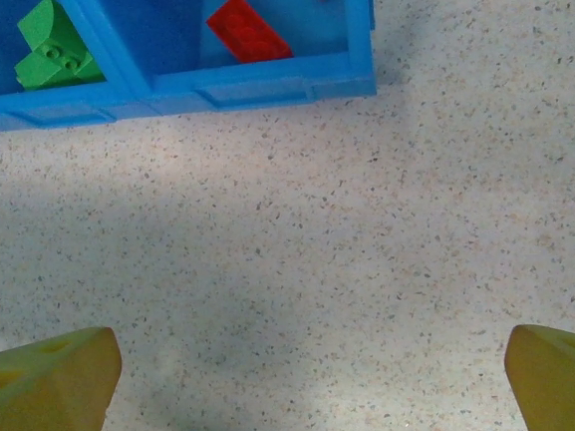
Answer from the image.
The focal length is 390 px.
[request] If the red lego at pixel x=249, y=38 is dragged toward the green lego at pixel x=59, y=60, which side of the red lego at pixel x=249, y=38 trails, left or right?
[reply] right
[request] If a card slides sideways across the lens and the green lego at pixel x=59, y=60 is still visible after the red lego at pixel x=249, y=38 is hidden, which side did the card come from, left or right?
[reply] right
